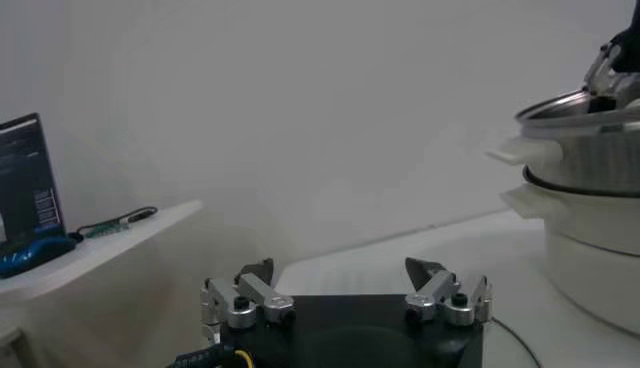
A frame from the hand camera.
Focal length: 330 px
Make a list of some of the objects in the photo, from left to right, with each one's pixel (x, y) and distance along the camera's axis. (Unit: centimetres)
black laptop: [32, 230], 63.4 cm
blue computer mouse: [40, 251], 43.6 cm
black cable: [139, 214], 60.4 cm
white steamer pot: [604, 283], 31.2 cm
white steamer pot: [611, 223], 28.7 cm

